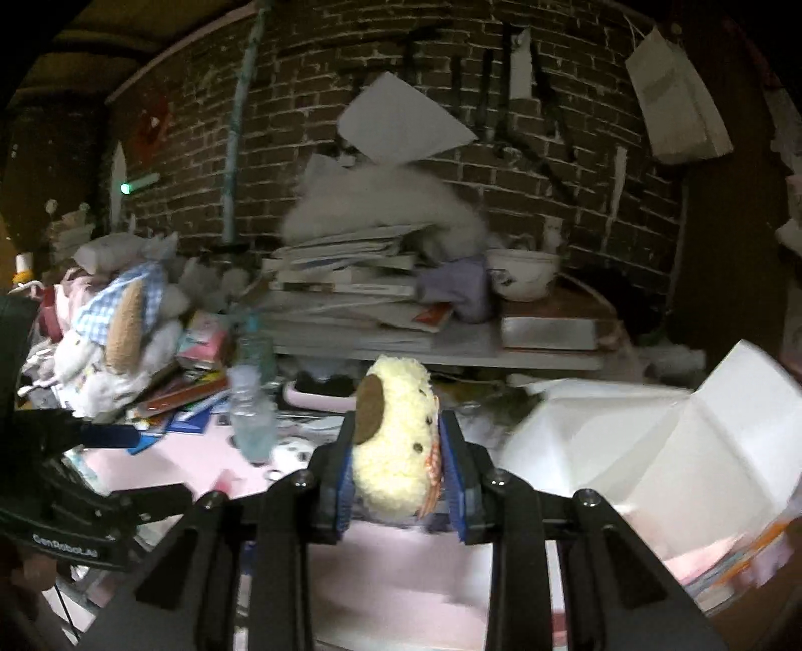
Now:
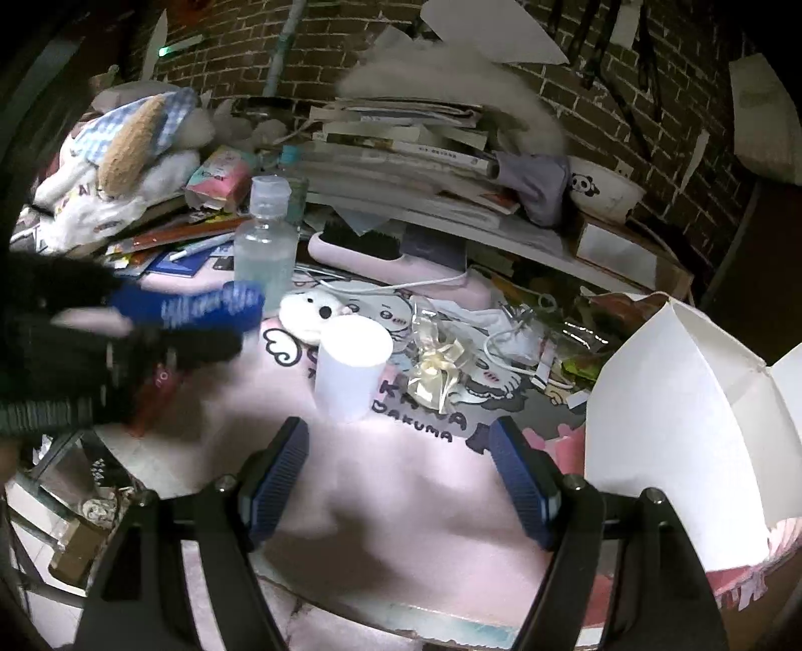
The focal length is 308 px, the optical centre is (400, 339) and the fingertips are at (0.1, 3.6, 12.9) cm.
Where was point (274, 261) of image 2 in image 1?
[261, 426]
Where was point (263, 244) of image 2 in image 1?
[250, 417]
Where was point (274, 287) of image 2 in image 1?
[265, 443]
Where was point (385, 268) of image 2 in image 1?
[348, 403]
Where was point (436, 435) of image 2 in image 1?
[401, 527]
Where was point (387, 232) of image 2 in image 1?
[345, 371]
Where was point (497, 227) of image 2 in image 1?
[429, 347]
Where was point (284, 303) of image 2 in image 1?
[275, 452]
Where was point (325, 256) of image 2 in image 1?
[299, 402]
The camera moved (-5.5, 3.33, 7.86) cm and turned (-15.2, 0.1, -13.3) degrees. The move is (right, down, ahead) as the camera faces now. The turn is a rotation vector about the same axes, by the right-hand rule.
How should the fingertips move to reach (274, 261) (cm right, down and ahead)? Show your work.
Same point in image 1: (261, 426)
Lens distortion: too large to triangulate
Estimated depth ≈ 19.5 cm
Right of the camera ≈ -8.7 cm
Down from the camera ≈ -5.4 cm
Offset = (right, down, depth) − fingertips = (-8.7, -5.4, 19.5) − (0.1, 3.6, 12.9) = (-8.8, -9.0, 6.6) cm
Would closing now pinch that exact spot? no
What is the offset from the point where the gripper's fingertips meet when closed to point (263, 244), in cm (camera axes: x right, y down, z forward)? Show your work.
Same point in image 1: (250, 417)
Lens distortion: too large to triangulate
Estimated depth ≈ 18.7 cm
Right of the camera ≈ -9.3 cm
Down from the camera ≈ -6.4 cm
Offset = (right, down, depth) − fingertips = (-9.3, -6.4, 18.7) − (0.1, 3.6, 12.9) = (-9.4, -10.0, 5.8) cm
Would closing now pinch that exact spot? no
